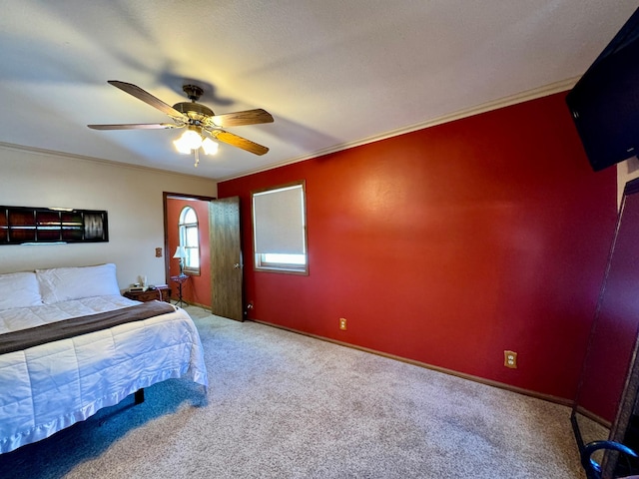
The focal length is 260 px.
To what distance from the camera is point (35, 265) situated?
2.99m

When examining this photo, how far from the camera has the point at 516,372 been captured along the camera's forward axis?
7.24 ft

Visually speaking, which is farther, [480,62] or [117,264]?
[117,264]

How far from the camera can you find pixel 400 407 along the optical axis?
2053 millimetres

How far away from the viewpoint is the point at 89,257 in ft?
11.0

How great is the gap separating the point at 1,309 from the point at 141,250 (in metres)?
1.53

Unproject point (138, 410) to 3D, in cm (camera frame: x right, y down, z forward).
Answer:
(-143, 135, 208)

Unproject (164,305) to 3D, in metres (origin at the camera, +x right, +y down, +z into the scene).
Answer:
(-1.38, 0.59, 2.34)

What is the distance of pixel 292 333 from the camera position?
370 centimetres

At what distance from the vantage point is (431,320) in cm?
261

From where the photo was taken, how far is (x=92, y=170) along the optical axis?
338 cm

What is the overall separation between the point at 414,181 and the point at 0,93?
3373 mm

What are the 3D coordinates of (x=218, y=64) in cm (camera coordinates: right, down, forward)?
(-63, -110, 165)

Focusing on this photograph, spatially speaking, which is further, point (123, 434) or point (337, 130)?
point (337, 130)

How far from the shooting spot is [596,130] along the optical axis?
158cm

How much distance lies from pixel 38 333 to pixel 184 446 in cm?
120

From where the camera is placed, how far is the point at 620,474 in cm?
130

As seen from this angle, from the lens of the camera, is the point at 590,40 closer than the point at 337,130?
Yes

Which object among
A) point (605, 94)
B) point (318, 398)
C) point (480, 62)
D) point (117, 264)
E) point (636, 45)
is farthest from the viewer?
point (117, 264)

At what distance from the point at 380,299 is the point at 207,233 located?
12.6 feet

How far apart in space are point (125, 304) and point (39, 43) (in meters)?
2.06

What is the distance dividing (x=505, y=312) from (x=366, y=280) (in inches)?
51.7

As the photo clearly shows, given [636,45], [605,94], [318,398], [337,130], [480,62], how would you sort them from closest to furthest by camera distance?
[636,45], [605,94], [480,62], [318,398], [337,130]
